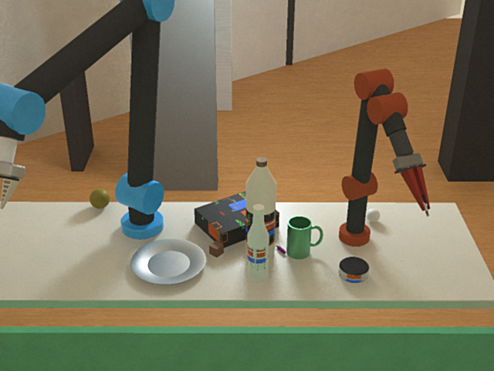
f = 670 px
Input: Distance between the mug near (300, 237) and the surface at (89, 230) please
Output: 0.67 m.
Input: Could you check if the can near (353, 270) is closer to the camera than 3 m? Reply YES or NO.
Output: YES.
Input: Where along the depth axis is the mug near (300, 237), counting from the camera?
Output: 1.96 m.
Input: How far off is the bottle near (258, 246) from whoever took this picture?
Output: 1.85 m.
